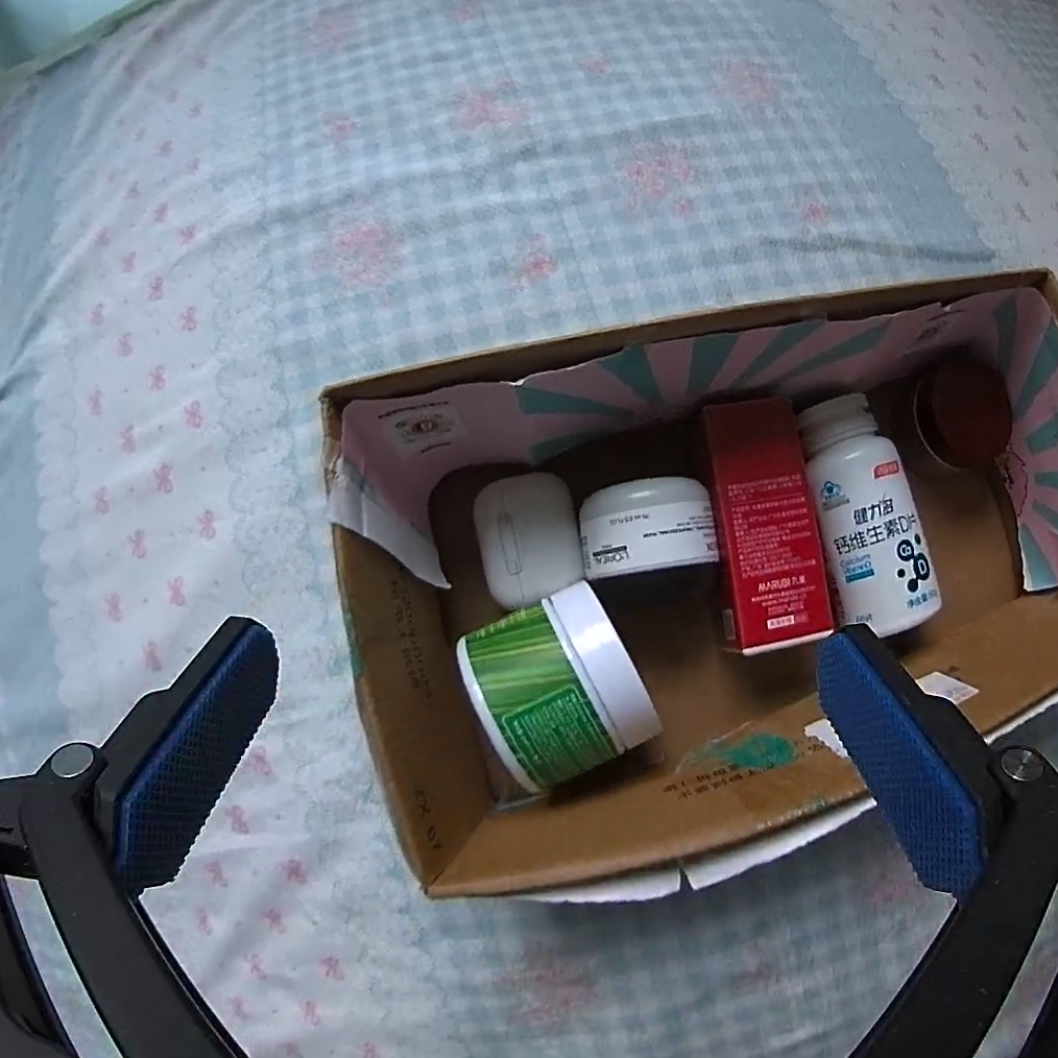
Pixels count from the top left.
### If the red carton at (764, 524) slid sideways at a constant speed, which way, left or right, would get it out of the photo sooner?
right

### Is there more horizontal room between the open cardboard box at (759, 807) and the right edge of the photo than between it and the left edge?
no

### If the arm slides the white cream jar at (648, 526) to the left in the image, does that move it toward or away from the red-lidded jar at (962, 422)?
away from

### Knock the green-labelled jar at (555, 701) into the red-lidded jar at (962, 422): which way does the red-lidded jar at (962, 422) go on camera, left or right?
right

### Would a gripper moving from the white vitamin bottle at (868, 515) to the green-labelled jar at (555, 701) need to go leftward in the frame?
yes

